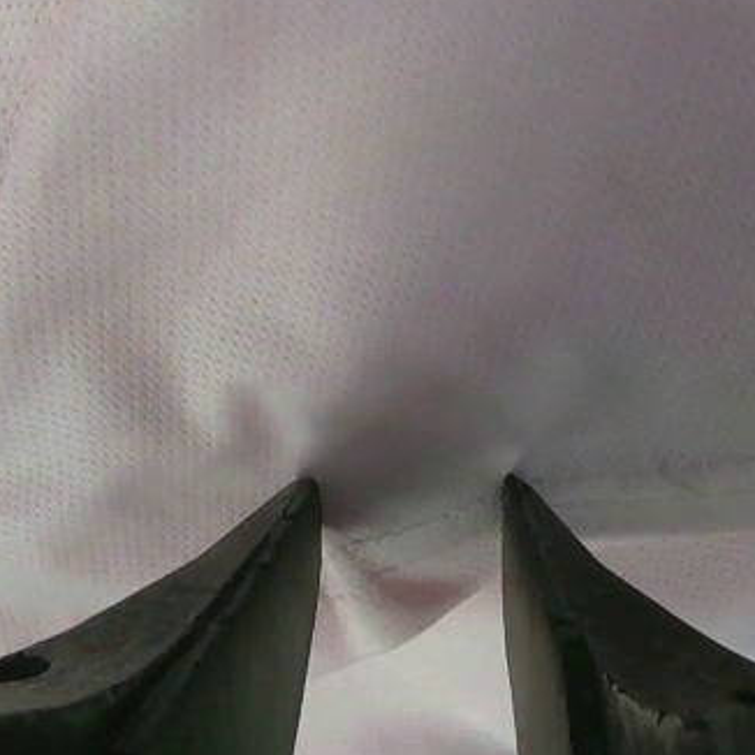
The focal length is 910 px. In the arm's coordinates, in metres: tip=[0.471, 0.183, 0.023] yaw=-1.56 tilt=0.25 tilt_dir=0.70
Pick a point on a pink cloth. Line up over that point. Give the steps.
Pink cloth: at (695, 184)
Spot straight below the gripper: (407, 502)
Error right in the image: about 0.037 m
Error up in the image: about 0.058 m
Image right, in the arm's axes = (cos(yaw), sin(yaw)) = (cos(-1.56), sin(-1.56)) = (0.011, -1.000)
Image up, in the arm's axes = (-sin(yaw), cos(yaw)) = (1.000, 0.011)
Move = error right * image right + error up * image up = 0.037 * (0.011, -1.000) + 0.058 * (1.000, 0.011) = (0.058, -0.036) m
New position = tip + move = (0.471, 0.183) + (0.058, -0.036) = (0.529, 0.147) m
Distance to move = sqrt(0.058^2 + (-0.036)^2) = 0.068 m
Already lined up (within 0.02 m)? 0.068 >= 0.02, so no
